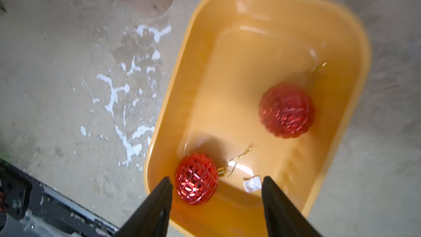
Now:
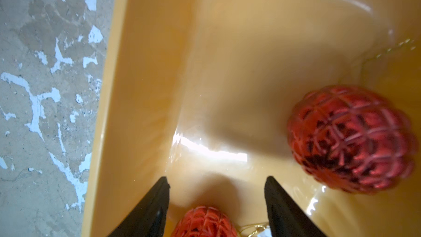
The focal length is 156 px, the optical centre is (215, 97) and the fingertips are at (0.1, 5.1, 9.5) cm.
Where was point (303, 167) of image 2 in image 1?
[264, 125]
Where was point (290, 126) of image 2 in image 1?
[259, 106]
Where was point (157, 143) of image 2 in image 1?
[185, 118]
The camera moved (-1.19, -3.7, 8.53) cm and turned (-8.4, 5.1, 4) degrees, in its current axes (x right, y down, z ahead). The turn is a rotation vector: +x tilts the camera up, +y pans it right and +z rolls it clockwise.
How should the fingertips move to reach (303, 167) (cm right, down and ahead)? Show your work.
In image 1: (264, 125)
Lens distortion: small
Without the rotation = (264, 125) rotated by (8.4, -5.1, -4) degrees = (250, 99)
Parallax in y = 99 − 167 = -68 px
Pixels from centre = 99 − 97 = 2 px
Depth = (focal length × move down − pixels from centre × move ahead) / parallax = (156 × (-3.7) − 2 × 8.53) / (-68) = (-577.2 − 17.06) / (-68) = -594.26 / (-68) = 8.7 cm
Right of the camera ≈ 4.9 cm
Down from the camera ≈ 3.7 cm
Offset = (right, down, depth) − fingertips = (4.9, 3.7, 8.7) − (0.1, 5.1, 9.5) = (4.8, -1.4, -0.8) cm
Between the fingers? maybe
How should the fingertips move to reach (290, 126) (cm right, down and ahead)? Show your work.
In image 1: (259, 106)
Lens distortion: small
Without the rotation = (259, 106) rotated by (8.4, -5.1, -4) degrees = (244, 81)
Parallax in x = 244 − 290 = -46 px
Pixels from centre = 244 − 215 = 29 px
Depth = (focal length × move right − pixels from centre × move ahead) / parallax = (156 × (-1.19) − 29 × 8.53) / (-46) = (-185.64 − 247.37) / (-46) = -433.01 / (-46) = 9.4 cm
Right of the camera ≈ 4.5 cm
Down from the camera ≈ 1.6 cm
Offset = (right, down, depth) − fingertips = (4.5, 1.6, 9.4) − (0.1, 5.1, 9.5) = (4.4, -3.5, -0.1) cm
Between the fingers? no
